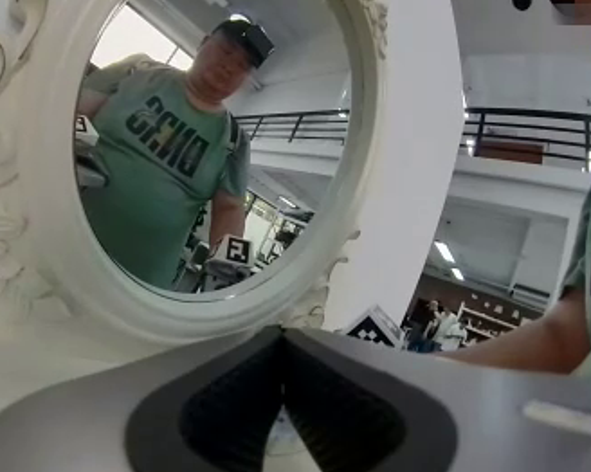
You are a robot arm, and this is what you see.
Length of the straight line joining pixel (373, 413) and pixel (49, 145) (m)? Number only.
0.279
distance from camera to pixel (49, 145) (m)? Number only.
0.170
Distance from camera to pixel (485, 145): does it exceed 6.8 m?
no
